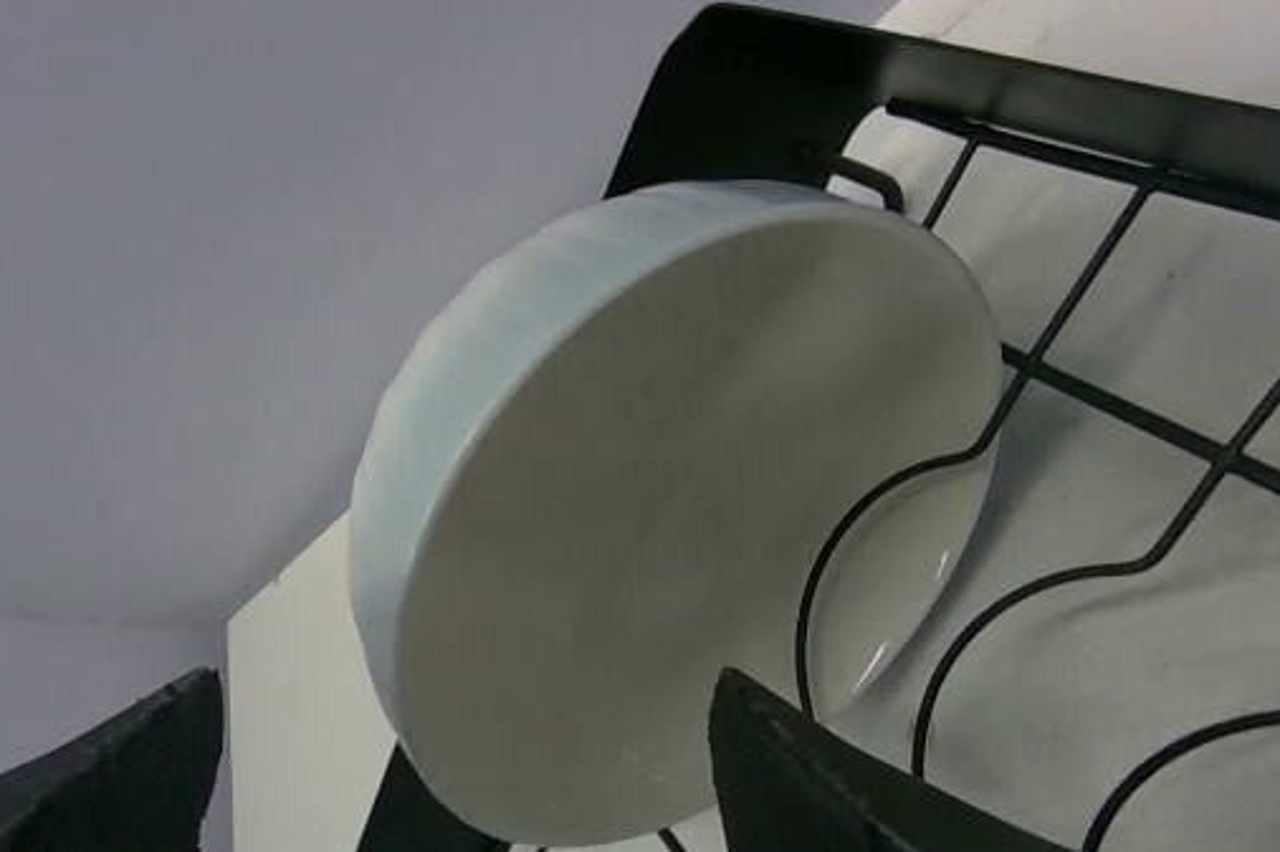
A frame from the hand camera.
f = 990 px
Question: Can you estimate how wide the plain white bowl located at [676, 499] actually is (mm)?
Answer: 110 millimetres

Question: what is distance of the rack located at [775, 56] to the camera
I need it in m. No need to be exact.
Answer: 0.17 metres

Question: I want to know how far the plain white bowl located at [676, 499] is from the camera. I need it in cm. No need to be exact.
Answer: 17 centimetres

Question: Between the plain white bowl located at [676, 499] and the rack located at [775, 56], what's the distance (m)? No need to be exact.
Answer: 0.08 metres

